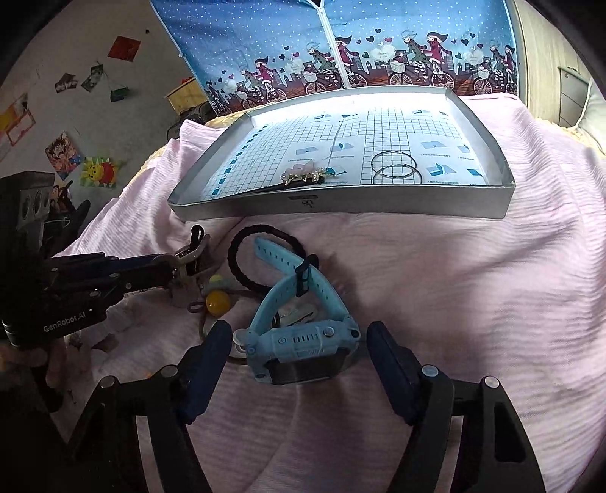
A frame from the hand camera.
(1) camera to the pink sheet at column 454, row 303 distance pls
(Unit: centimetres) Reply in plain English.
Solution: 10.5 cm from the camera.
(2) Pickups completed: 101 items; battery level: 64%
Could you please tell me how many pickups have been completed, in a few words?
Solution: 101 items
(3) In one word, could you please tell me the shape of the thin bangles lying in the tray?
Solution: Round
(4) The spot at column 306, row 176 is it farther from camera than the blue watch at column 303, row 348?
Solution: Yes
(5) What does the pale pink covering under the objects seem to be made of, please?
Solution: It seems to be made of fabric.
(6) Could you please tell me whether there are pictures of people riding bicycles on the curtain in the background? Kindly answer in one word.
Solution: Yes
